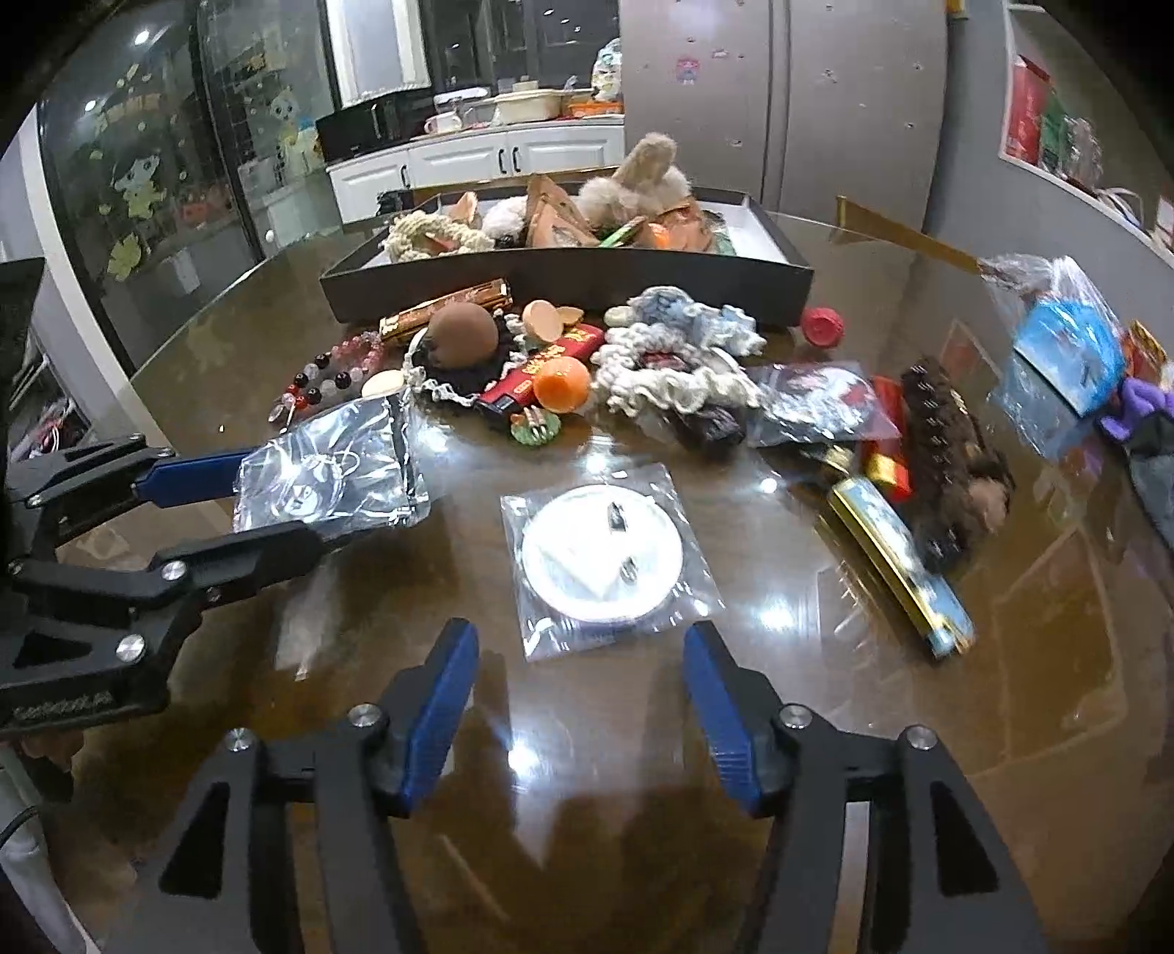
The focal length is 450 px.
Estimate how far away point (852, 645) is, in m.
0.12
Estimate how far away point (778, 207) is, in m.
0.97
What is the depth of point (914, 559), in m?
0.13
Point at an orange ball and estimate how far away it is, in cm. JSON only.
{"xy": [564, 379], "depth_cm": 17.8}
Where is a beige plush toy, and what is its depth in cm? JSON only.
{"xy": [646, 183], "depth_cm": 29.1}
